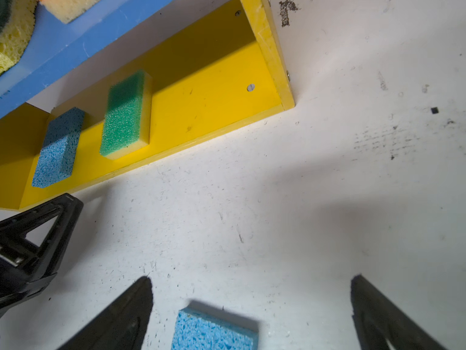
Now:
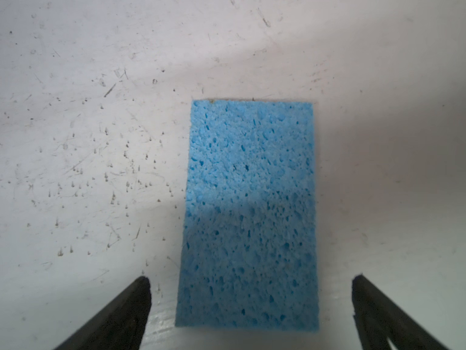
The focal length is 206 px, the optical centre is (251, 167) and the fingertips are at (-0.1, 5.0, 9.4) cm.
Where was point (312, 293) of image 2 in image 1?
out of view
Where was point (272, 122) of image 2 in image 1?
[222, 348]
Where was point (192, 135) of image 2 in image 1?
[173, 340]
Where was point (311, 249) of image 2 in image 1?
out of view
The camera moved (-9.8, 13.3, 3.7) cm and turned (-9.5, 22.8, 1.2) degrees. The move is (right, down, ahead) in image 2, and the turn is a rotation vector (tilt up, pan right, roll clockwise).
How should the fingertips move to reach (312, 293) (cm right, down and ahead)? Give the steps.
Same point in image 1: out of view, so can't triangulate
Depth by eye ≈ 10.8 cm
Right of the camera ≈ 3.2 cm
Down from the camera ≈ 6.2 cm
Offset = (right, down, depth) - fingertips = (3.2, 6.2, 10.8) - (-0.1, 5.0, 9.4) = (3.3, 1.2, 1.4) cm
Between the fingers? maybe
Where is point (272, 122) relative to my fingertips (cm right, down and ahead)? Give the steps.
Same point in image 1: (222, 348)
Lens distortion: small, but non-square pixels can throw off triangulation
Depth by eye ≈ 12.4 cm
Right of the camera ≈ 1.2 cm
Down from the camera ≈ -2.5 cm
Offset = (right, down, depth) - fingertips = (1.2, -2.5, 12.4) - (-0.1, 5.0, 9.4) = (1.3, -7.5, 3.0) cm
Between the fingers? no
